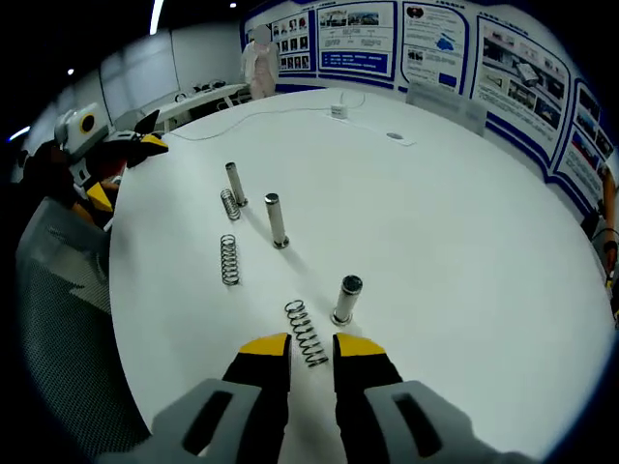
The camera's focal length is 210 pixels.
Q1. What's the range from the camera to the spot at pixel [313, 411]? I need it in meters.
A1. Around 0.104 m.

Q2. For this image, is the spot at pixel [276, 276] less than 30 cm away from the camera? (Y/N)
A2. Y

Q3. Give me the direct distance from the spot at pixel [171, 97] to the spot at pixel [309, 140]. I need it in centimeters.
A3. I'd say 447.0 cm.

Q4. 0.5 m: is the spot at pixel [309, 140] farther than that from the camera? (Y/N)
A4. N

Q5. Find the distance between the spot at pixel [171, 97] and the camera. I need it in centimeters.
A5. Maybe 259.4 cm.

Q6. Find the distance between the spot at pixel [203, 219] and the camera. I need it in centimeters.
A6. About 22.8 cm from the camera.

